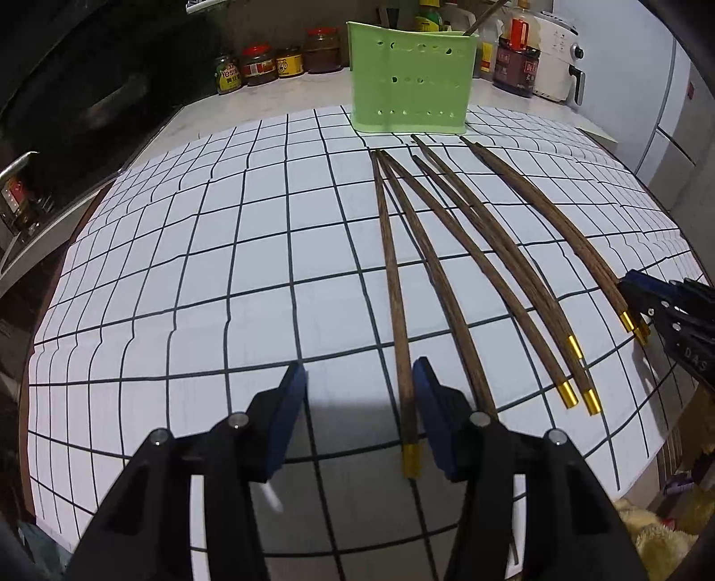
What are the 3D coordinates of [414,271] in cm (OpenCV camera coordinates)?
(3.4, -1.7, 15.9)

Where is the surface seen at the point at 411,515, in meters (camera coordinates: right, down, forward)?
(0.024, 0.093, 0.092)

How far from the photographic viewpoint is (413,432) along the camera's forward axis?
0.365 feet

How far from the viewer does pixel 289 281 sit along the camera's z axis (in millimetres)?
158

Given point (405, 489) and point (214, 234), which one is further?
point (214, 234)

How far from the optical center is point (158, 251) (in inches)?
7.09

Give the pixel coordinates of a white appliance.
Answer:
(556,57)

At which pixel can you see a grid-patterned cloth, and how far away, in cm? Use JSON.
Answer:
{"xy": [223, 268], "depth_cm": 16.6}

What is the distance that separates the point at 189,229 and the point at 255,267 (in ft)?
0.284

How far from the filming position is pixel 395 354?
132 millimetres

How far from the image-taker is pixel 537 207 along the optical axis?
0.195 m

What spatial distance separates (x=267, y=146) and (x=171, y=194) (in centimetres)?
11.8

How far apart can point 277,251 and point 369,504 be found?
0.153 meters

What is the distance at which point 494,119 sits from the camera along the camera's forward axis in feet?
1.044

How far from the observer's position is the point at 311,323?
0.468 ft

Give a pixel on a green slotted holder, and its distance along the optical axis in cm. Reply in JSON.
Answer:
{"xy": [409, 89], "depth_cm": 22.8}

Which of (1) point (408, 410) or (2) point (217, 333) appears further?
(2) point (217, 333)

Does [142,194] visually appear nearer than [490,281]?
No

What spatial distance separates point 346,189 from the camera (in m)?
0.207

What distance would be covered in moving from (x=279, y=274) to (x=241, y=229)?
59mm
